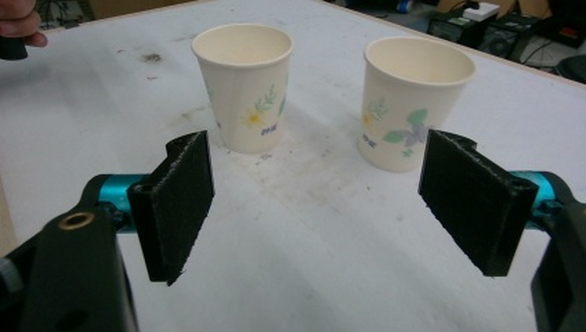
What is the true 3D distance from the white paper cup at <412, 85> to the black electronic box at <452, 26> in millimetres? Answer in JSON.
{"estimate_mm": 1505}
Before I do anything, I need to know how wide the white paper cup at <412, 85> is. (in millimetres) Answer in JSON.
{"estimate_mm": 56}
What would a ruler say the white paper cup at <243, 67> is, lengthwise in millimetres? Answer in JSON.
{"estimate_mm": 98}
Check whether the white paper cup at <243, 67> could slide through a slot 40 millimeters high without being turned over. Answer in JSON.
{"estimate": false}
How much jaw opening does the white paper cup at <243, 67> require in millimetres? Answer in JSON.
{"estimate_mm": 56}
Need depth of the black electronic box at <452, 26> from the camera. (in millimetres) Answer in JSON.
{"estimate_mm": 1383}
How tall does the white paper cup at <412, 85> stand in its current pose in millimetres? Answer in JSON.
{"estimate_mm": 79}
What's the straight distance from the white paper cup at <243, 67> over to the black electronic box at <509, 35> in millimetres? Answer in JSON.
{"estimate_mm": 1701}
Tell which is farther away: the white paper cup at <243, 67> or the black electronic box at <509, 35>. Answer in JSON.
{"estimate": "black electronic box"}
